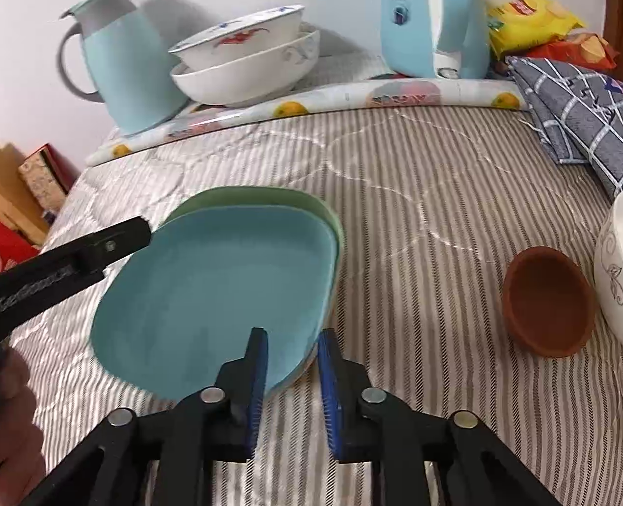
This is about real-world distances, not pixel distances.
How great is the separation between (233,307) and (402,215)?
139 mm

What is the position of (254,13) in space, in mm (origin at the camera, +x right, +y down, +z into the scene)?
(-80, -370, 351)

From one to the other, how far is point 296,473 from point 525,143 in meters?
0.348

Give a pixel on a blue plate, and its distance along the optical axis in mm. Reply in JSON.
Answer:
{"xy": [213, 290], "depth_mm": 196}

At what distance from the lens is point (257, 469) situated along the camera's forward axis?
0.471 ft

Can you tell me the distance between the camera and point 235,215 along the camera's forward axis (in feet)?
0.688

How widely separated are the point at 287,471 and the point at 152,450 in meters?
0.114

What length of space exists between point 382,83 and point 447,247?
19.4 centimetres

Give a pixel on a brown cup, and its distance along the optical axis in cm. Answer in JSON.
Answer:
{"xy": [547, 302], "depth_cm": 14.7}

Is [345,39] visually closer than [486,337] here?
No

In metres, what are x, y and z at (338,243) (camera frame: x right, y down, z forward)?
(0.016, -0.005, 0.178)

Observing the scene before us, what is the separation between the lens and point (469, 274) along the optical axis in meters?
0.186

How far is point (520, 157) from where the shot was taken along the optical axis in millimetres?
232

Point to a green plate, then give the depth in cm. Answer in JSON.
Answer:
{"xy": [248, 199], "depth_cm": 21.1}

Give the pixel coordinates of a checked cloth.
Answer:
(596, 123)

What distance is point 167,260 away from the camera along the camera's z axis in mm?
202

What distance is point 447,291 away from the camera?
18.3 centimetres

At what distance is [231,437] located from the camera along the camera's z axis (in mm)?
65

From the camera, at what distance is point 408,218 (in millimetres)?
219

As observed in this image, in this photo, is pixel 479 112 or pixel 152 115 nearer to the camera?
pixel 479 112

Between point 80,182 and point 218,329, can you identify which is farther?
point 80,182
